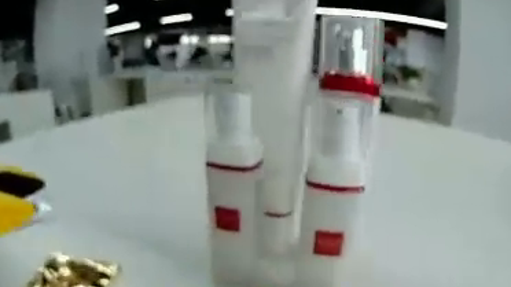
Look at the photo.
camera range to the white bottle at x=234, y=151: 0.145m
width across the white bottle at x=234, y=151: 0.027m
